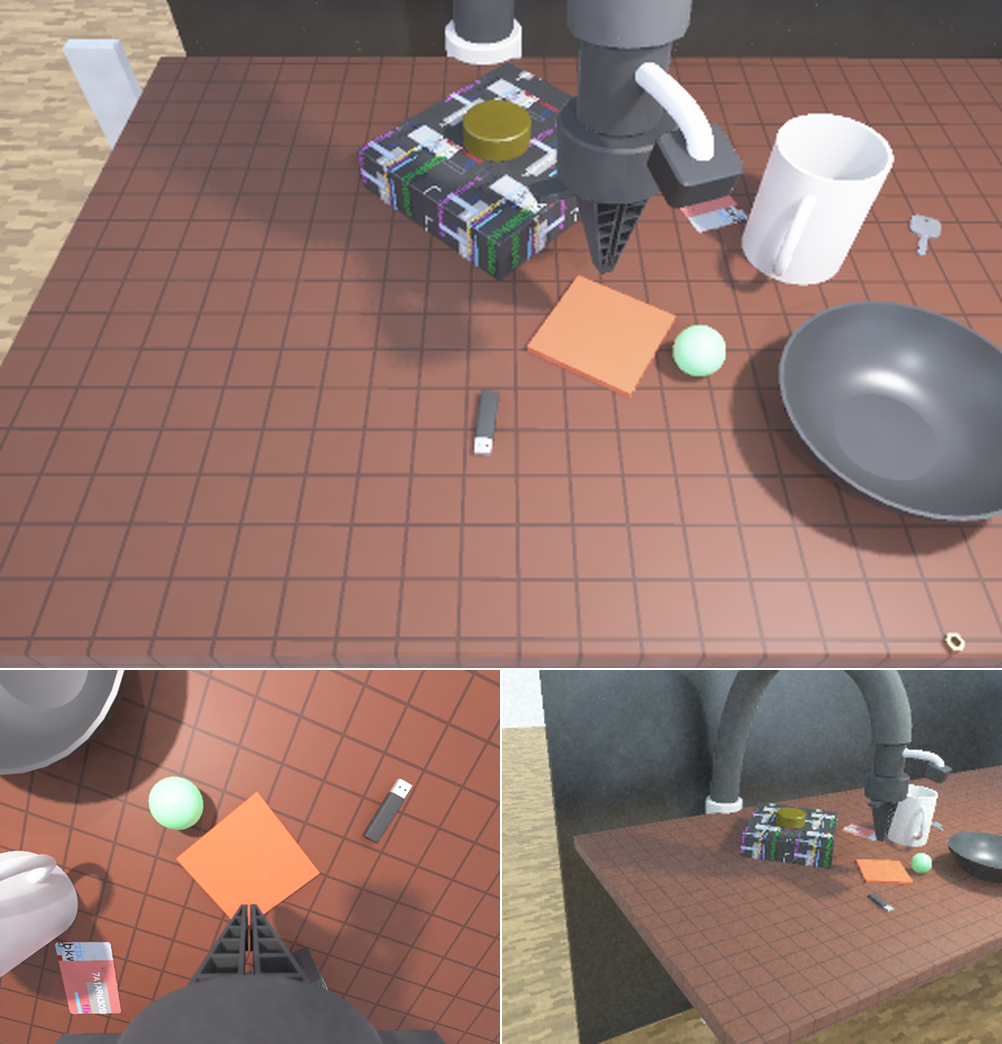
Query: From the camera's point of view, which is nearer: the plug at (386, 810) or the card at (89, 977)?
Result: plug
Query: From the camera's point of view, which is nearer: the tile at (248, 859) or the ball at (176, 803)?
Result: ball
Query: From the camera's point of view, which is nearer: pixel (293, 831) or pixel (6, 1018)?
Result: pixel (293, 831)
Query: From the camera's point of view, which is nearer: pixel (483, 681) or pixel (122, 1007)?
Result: pixel (483, 681)
